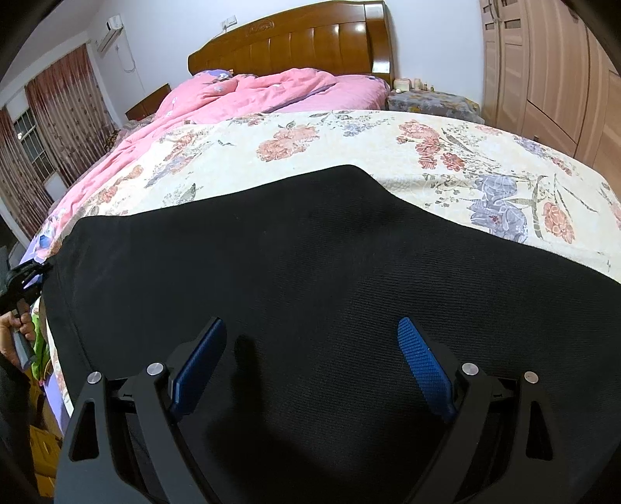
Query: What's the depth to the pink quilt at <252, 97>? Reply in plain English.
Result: In camera coordinates, the pink quilt at <252, 97> has a depth of 0.852 meters.
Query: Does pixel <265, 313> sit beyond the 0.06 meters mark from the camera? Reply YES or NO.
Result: YES
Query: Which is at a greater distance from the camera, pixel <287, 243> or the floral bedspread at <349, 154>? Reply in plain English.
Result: Of pixel <287, 243> and the floral bedspread at <349, 154>, the one farther from the camera is the floral bedspread at <349, 154>.
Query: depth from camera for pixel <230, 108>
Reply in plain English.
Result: Pixel <230, 108> sits 0.787 meters from the camera.
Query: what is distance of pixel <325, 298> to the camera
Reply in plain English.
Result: Judging by eye, pixel <325, 298> is 0.130 meters from the camera.
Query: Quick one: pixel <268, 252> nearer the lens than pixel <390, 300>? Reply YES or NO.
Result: NO
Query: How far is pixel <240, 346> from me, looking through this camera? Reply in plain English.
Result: The distance from the camera to pixel <240, 346> is 0.123 meters.
